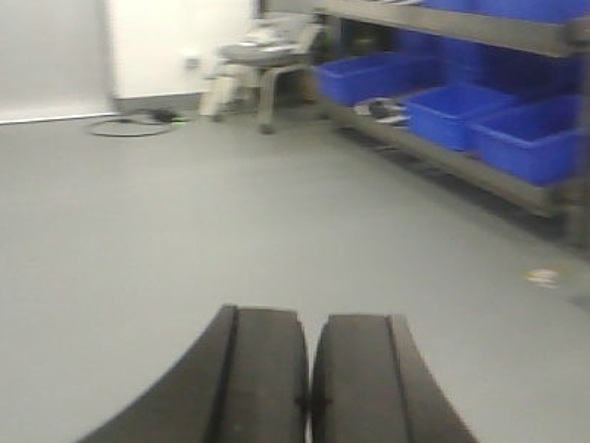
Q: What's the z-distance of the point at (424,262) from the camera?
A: Its depth is about 7.5 ft.
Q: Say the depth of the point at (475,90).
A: 9.2 ft from the camera.
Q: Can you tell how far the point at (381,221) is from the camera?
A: Looks like 8.3 ft.
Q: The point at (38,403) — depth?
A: Roughly 5.5 ft.
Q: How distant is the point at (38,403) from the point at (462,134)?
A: That's roughly 5.2 ft.
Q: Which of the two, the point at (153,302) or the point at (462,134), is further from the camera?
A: Farther: the point at (462,134)
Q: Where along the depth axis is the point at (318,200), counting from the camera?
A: Depth: 8.9 ft.
